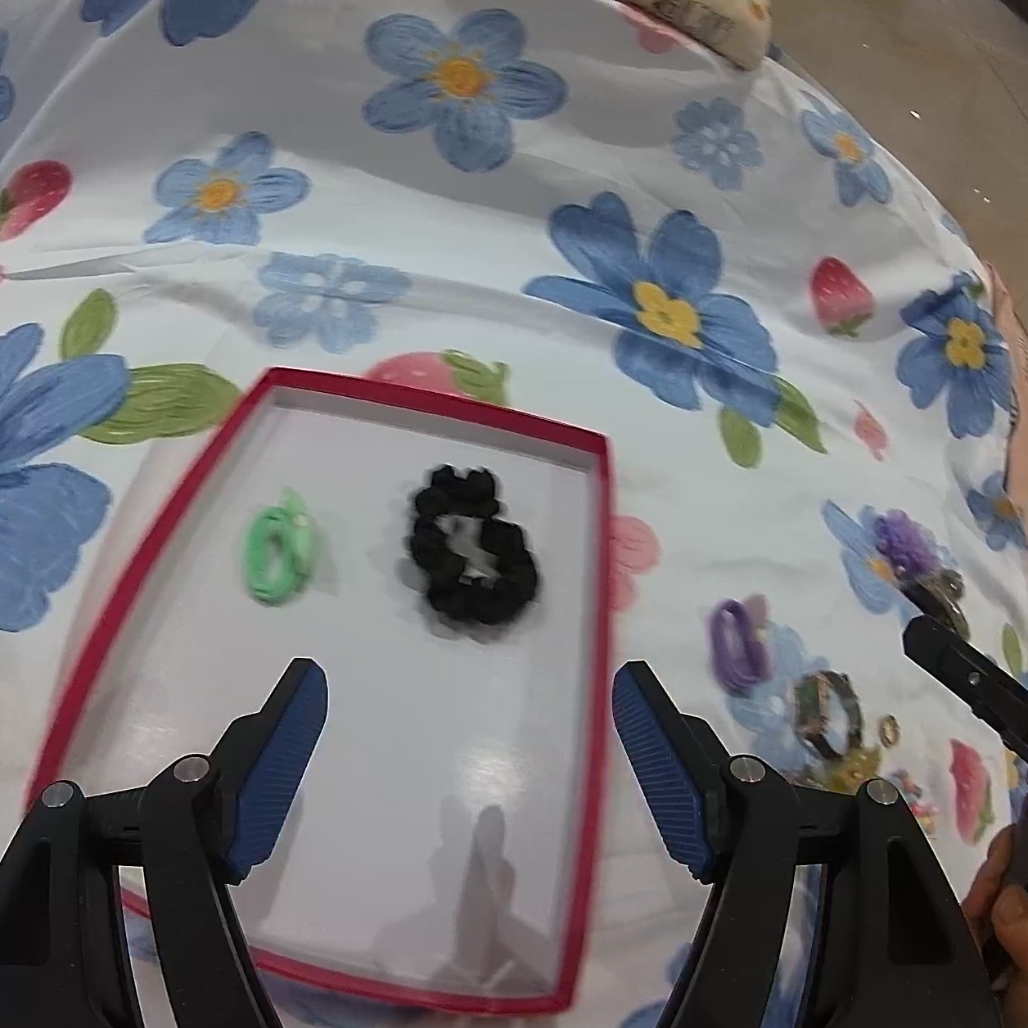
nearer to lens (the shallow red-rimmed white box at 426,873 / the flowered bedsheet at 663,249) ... shallow red-rimmed white box
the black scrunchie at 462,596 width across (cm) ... 5.2
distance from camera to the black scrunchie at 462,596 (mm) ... 220
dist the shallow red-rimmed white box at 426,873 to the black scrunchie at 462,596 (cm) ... 11.9
